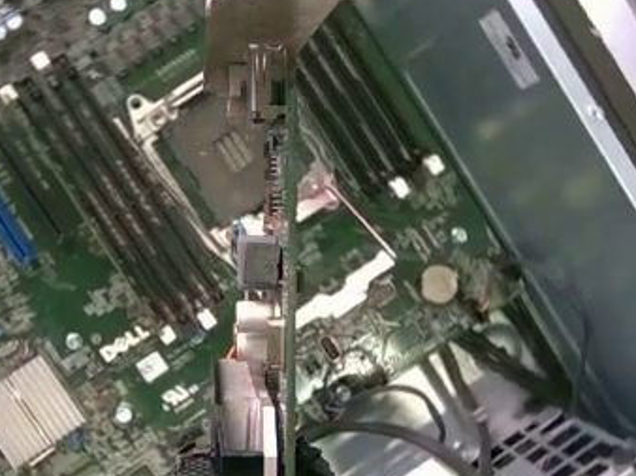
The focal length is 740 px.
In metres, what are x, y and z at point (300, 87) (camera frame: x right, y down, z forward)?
(-0.010, -0.076, 0.378)

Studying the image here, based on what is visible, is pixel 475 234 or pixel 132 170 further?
pixel 475 234

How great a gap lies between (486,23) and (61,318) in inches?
9.33

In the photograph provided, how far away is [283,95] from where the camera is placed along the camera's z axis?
0.480ft

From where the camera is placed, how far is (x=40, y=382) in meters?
0.351

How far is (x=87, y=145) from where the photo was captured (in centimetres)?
35.9

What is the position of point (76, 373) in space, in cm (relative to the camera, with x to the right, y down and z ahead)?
(-12.2, 6.9, 36.1)

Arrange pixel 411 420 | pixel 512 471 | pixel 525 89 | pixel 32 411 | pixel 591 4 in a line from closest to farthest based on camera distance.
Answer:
pixel 525 89, pixel 32 411, pixel 512 471, pixel 411 420, pixel 591 4

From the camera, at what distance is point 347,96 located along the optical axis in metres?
0.382

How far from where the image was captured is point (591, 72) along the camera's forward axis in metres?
0.246

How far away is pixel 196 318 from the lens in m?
0.363

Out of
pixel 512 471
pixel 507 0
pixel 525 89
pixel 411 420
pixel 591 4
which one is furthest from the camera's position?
pixel 591 4

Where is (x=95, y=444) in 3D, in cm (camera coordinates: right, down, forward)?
(-11.3, 10.6, 36.3)

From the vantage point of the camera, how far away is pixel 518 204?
13.94 inches

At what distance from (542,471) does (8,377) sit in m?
0.262

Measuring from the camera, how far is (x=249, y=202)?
37.4 centimetres

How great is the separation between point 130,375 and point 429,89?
204 mm

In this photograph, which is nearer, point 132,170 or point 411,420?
point 132,170

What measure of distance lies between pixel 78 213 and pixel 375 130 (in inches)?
6.11

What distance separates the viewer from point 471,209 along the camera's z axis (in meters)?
0.396

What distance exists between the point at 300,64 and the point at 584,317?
0.596 ft

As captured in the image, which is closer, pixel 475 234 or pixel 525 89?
pixel 525 89

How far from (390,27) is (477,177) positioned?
0.085 m
